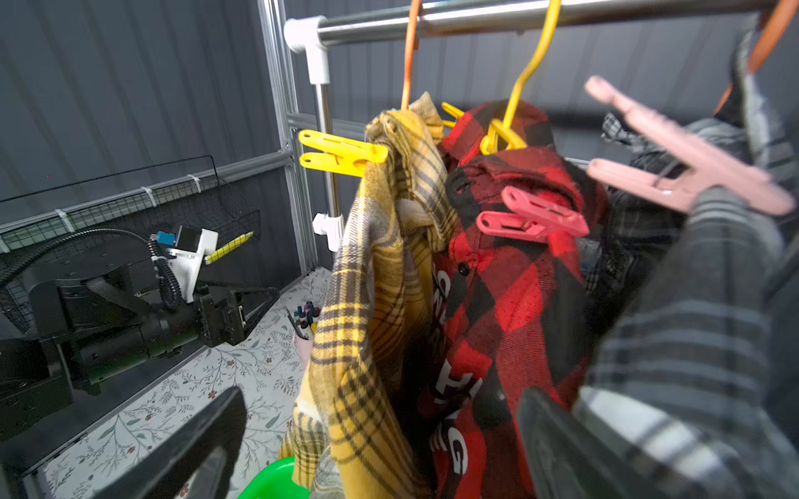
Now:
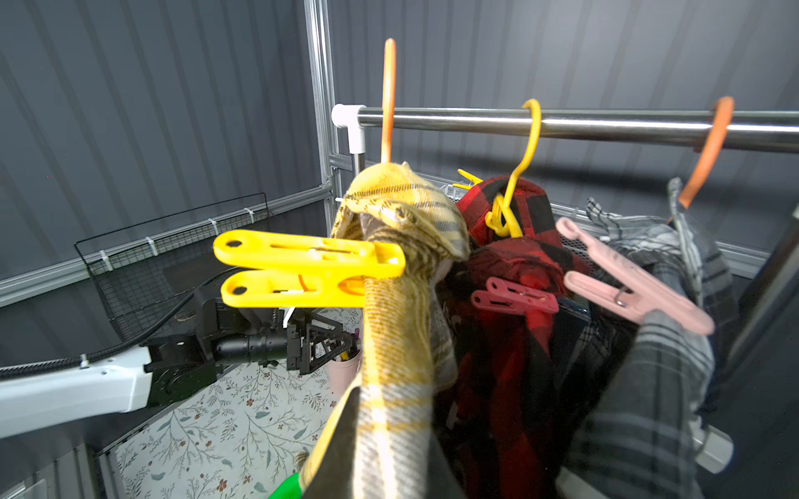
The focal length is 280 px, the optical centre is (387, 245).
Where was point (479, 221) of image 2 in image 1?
[472, 150]
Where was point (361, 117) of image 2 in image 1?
[322, 33]
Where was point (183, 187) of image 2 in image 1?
[102, 146]
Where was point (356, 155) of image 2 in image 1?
[318, 87]
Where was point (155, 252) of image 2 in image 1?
[70, 228]
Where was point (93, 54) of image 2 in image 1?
out of view
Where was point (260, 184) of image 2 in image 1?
[205, 144]
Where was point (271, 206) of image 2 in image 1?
[221, 172]
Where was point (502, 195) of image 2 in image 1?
[500, 117]
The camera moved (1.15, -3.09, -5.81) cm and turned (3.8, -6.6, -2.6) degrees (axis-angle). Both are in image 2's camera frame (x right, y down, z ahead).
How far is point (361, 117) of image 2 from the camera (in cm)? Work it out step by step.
In image 1: (322, 33)
Lens distortion: small, but non-square pixels can throw off triangulation
Depth by eye: about 35.9 cm
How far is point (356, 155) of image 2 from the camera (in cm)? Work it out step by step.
In image 1: (318, 87)
Lens distortion: small, but non-square pixels can throw off triangulation
Depth by eye: about 39.4 cm
